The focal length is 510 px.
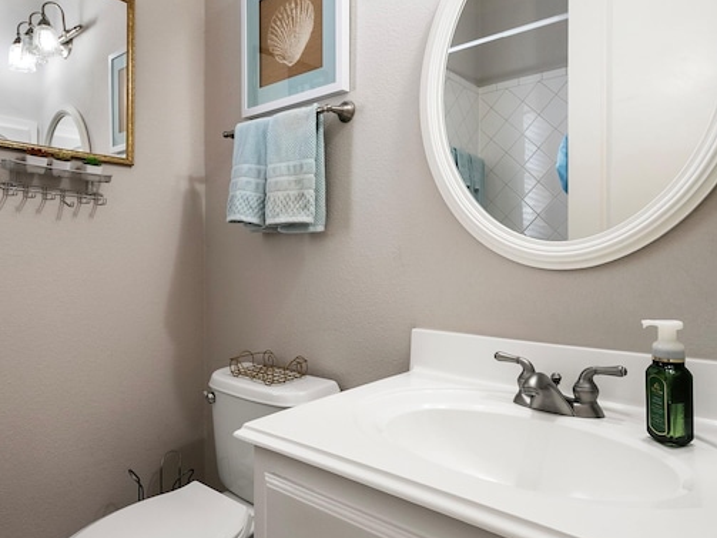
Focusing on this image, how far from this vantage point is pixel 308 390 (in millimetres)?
1297

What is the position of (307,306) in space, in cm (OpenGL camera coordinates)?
(-15, -11, -148)

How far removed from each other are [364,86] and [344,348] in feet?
2.31

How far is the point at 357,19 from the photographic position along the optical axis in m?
1.36

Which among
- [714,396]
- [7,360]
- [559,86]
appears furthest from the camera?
[7,360]

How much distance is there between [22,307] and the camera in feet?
4.47

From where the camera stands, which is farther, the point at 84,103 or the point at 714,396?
the point at 84,103

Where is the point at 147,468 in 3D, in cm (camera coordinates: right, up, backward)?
(-70, -66, -164)

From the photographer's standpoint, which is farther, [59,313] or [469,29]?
[59,313]

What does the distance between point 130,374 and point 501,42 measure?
4.63 feet

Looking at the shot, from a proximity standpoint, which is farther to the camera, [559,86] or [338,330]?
[338,330]

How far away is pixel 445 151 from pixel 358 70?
37 centimetres

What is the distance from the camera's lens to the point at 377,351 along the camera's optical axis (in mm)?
1330

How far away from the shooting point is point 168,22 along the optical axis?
1699 mm

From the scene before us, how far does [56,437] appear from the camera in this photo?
143cm

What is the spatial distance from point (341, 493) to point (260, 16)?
1.45 m

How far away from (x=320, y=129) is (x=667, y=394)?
3.30 feet

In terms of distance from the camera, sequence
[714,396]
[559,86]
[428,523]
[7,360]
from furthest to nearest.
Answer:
[7,360], [559,86], [714,396], [428,523]

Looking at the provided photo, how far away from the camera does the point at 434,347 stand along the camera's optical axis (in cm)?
119

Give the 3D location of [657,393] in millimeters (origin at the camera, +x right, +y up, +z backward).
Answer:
(446, -185, -772)

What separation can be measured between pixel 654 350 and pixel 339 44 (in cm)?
104

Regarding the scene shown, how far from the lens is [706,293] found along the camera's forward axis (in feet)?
2.95

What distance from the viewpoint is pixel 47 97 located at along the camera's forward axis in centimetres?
141
